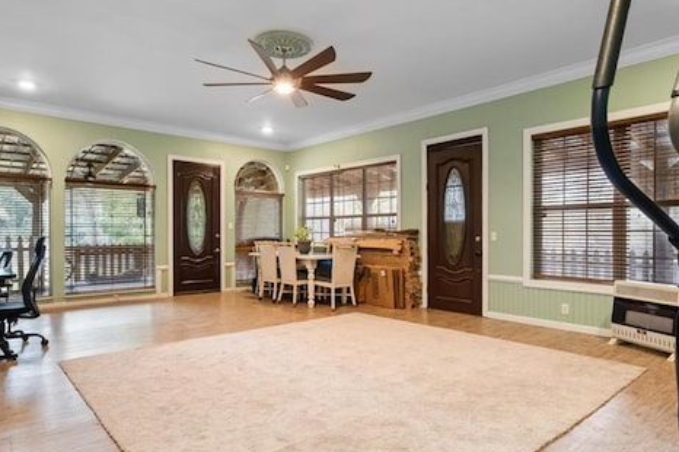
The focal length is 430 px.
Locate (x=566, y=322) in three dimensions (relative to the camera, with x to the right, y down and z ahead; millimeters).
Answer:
(2460, 1057, 4634)

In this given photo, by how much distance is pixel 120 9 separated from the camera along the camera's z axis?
346 cm

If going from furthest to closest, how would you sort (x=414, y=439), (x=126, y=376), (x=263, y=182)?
1. (x=263, y=182)
2. (x=126, y=376)
3. (x=414, y=439)

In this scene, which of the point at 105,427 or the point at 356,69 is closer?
the point at 105,427

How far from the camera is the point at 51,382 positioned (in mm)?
2970

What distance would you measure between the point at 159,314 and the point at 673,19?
6095mm

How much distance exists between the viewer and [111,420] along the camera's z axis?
2.35 metres

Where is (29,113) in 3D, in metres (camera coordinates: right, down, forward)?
(-4.20, -1.52, 5.94)

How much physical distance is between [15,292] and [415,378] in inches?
214

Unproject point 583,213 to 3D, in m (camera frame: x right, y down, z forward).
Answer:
(2.61, -0.13, 4.61)

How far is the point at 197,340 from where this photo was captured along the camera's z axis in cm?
409

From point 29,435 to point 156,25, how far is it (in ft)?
10.4

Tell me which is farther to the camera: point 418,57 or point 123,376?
point 418,57

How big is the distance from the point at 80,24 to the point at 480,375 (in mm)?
4254

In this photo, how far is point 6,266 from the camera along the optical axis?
4800mm

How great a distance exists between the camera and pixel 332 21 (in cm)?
364

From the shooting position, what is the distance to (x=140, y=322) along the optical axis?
195 inches

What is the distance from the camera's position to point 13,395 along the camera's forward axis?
2728 mm

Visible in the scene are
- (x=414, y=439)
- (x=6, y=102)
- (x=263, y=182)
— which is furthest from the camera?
(x=263, y=182)

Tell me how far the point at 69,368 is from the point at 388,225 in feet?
15.3

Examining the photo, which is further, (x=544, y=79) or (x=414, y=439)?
(x=544, y=79)

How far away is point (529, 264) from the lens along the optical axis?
4950 mm

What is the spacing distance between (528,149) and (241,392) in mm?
4094
